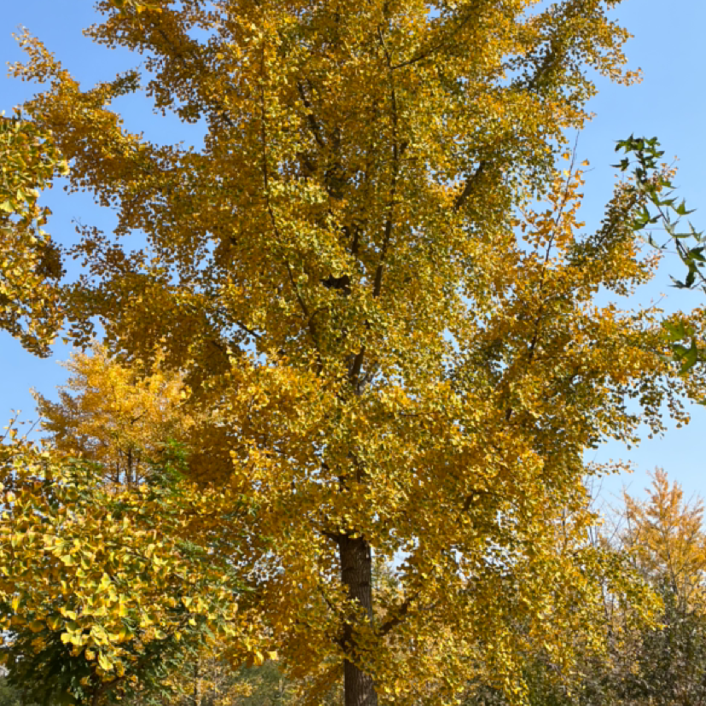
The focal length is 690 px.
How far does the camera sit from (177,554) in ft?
12.1

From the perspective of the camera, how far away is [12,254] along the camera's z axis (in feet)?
13.3

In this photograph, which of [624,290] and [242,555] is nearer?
[242,555]

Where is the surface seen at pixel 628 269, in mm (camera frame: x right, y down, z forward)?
(2652, -812, 6662)

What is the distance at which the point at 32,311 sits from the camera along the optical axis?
418 centimetres

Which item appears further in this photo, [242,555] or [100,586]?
[242,555]

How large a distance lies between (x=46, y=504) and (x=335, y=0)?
196 inches

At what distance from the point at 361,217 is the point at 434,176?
3.18 feet

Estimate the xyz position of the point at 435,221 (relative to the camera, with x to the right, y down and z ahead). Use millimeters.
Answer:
(744, -1185, 6155)

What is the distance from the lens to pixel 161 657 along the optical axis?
8774 mm

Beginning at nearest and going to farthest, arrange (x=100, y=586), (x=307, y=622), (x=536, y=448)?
(x=100, y=586) < (x=307, y=622) < (x=536, y=448)

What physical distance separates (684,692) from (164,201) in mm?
8055

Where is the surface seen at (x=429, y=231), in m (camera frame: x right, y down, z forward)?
(0.70, -1.12, 6.29)

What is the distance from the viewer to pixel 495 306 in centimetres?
671

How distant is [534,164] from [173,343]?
4.20 meters

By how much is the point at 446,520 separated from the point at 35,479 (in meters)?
2.87

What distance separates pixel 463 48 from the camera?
6516 millimetres

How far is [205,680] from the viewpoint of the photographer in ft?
47.4

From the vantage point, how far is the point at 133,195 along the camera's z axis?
6.33m

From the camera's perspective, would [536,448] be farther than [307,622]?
Yes

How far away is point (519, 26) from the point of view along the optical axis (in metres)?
7.80

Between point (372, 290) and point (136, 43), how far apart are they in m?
3.85

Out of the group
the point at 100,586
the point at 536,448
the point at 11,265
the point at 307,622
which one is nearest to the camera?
the point at 100,586
